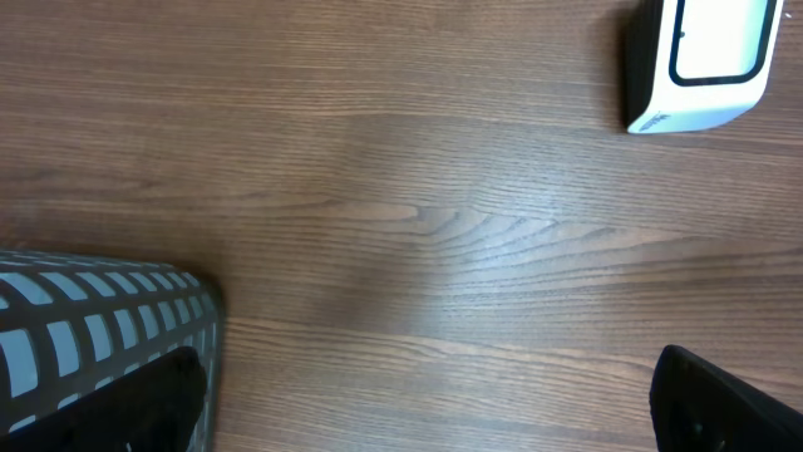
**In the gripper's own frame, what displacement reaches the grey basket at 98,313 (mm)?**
155 mm left, 58 mm down and 95 mm forward

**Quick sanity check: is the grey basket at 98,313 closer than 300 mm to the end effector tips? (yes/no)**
yes

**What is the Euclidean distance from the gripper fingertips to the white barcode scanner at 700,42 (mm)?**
360 mm

